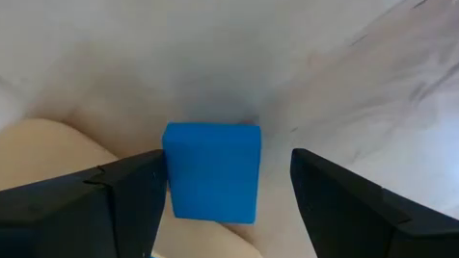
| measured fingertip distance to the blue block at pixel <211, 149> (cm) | 1.5 |
